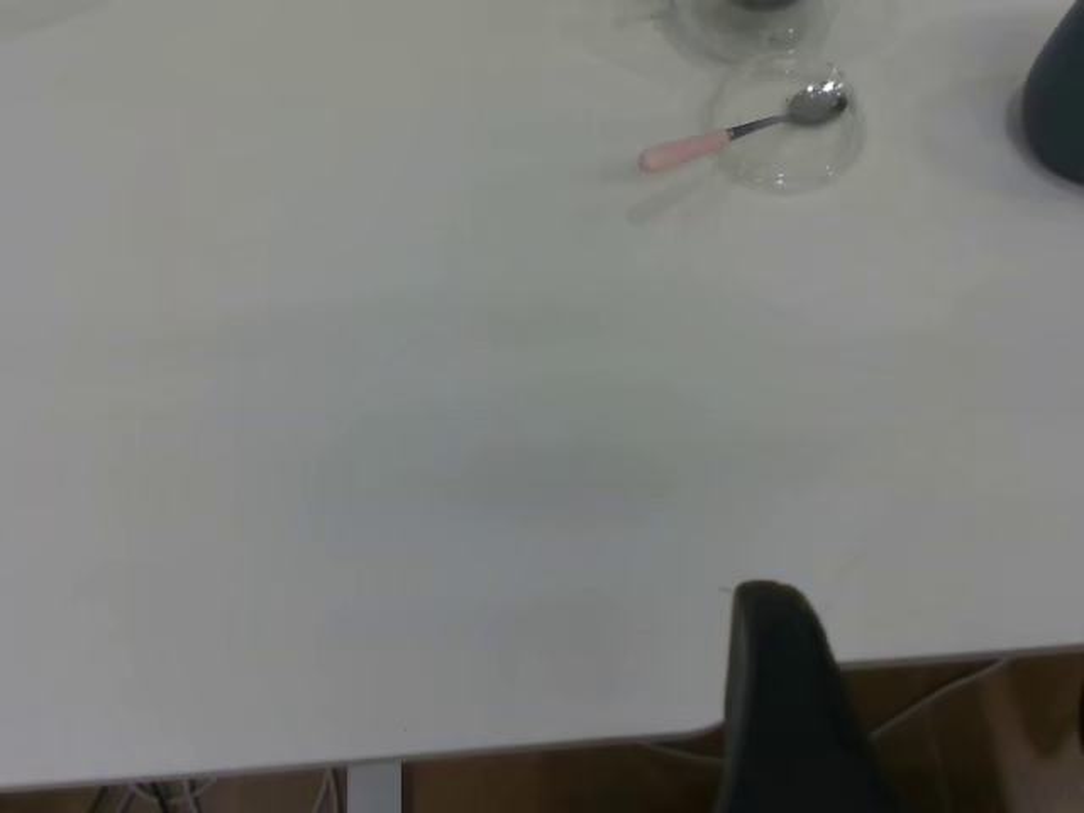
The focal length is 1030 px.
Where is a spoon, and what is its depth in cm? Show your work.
Position in the image: (810, 109)
Opposite edges: (646, 172), (844, 93)
Apparent size = √((844 − 646)² + (172 − 93)²) = 213 px
True size ≈ 12.5 cm
Depth = focal length × true size / apparent size = 1030 × 12.5 / 213 = 60.4 cm
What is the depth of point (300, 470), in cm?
49.3
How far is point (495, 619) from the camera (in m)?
0.460
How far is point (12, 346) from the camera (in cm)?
52.5
